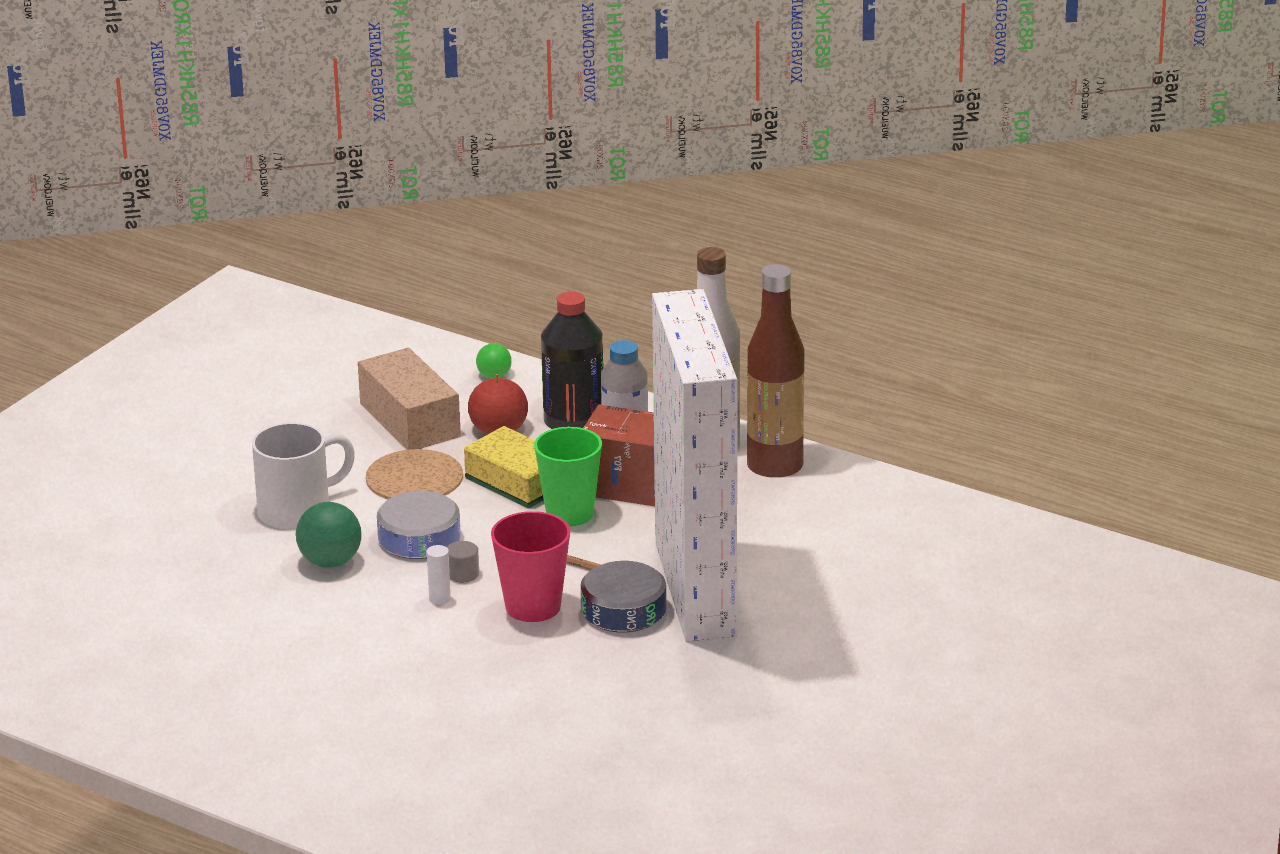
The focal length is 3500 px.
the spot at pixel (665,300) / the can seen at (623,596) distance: 0.29 metres
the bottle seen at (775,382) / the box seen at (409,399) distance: 0.40 metres
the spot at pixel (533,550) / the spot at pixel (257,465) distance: 0.32 metres
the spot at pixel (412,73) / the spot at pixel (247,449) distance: 2.46 metres
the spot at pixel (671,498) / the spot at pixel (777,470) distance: 0.28 metres
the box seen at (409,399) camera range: 3.74 metres
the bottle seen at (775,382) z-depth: 3.64 metres
